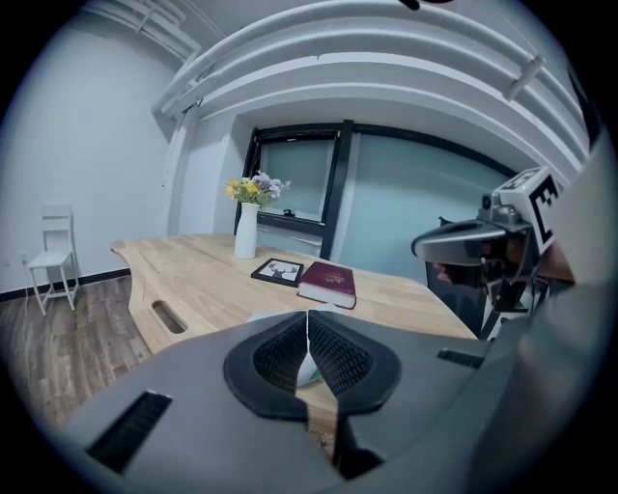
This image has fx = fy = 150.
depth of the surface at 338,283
409 millimeters

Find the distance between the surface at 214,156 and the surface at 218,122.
408 millimeters

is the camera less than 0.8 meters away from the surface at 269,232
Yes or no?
no

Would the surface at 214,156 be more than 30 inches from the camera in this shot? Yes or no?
yes

